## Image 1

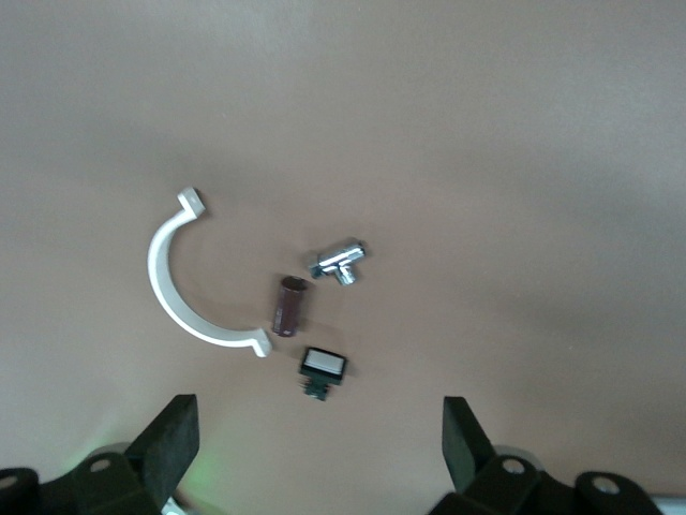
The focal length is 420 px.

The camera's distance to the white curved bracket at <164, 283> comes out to 18.4 inches.
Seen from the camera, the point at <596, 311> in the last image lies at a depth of 16.5 inches.
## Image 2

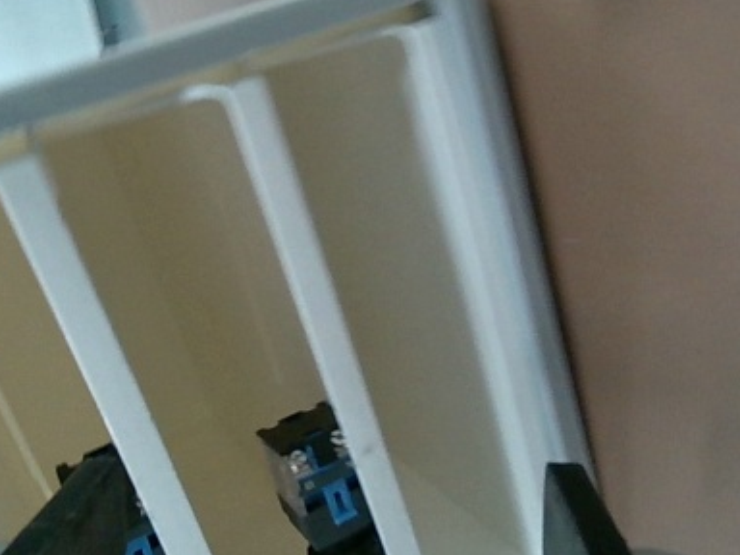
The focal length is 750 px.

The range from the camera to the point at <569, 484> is 5.5 inches.
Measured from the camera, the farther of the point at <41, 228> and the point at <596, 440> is the point at <596, 440>.
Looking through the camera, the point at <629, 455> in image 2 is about 11.2 inches away.
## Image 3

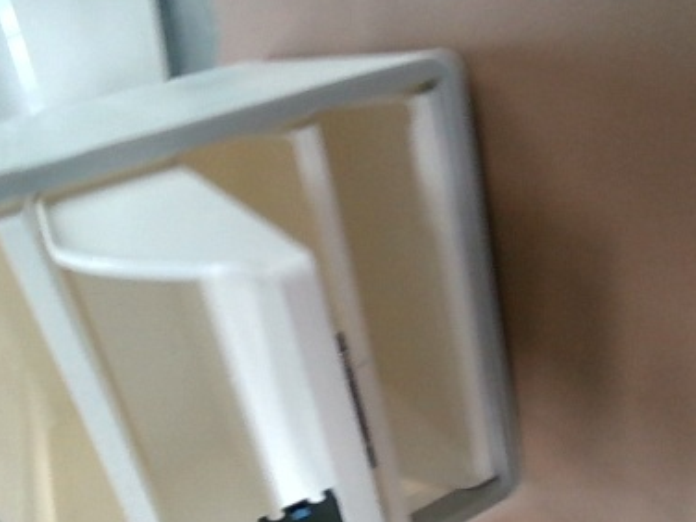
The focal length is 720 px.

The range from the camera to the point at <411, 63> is 13.9 inches.
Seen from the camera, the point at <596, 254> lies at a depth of 12.6 inches.
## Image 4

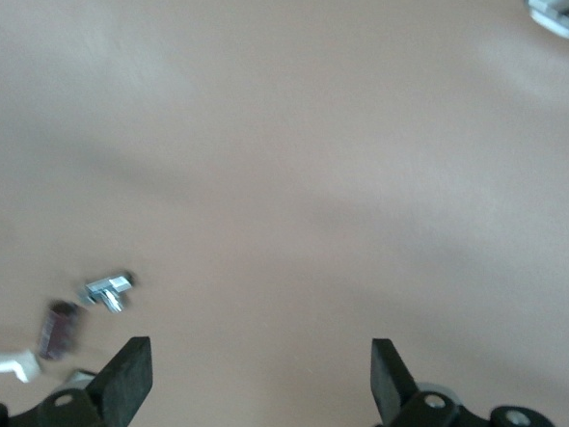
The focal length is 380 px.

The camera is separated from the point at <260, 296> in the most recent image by 17.5 inches.
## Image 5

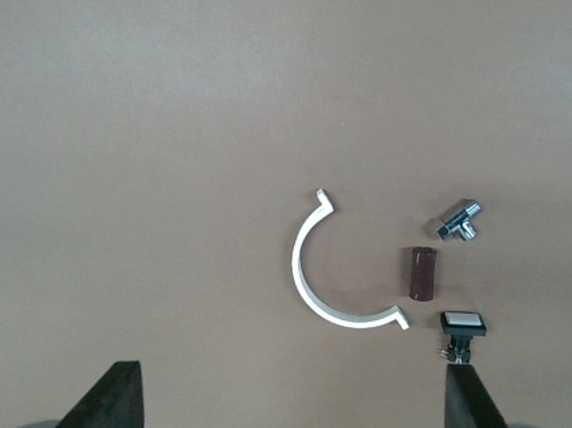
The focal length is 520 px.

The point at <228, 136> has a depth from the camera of 24.8 inches.
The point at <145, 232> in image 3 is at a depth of 10.4 inches.
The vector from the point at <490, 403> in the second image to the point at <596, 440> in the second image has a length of 1.7 inches.
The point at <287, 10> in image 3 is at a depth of 22.8 inches.
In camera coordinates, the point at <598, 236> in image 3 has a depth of 12.5 inches.
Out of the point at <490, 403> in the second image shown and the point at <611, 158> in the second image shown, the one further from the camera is the point at <490, 403> in the second image shown.
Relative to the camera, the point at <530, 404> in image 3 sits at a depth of 16.3 inches.
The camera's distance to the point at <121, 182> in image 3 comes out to 12.8 inches.
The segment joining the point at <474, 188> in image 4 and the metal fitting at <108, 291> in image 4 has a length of 17.1 inches.
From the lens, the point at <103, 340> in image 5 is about 27.7 inches away.
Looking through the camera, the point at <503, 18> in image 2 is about 9.8 inches away.
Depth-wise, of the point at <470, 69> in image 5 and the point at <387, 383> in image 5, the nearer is the point at <470, 69> in image 5.
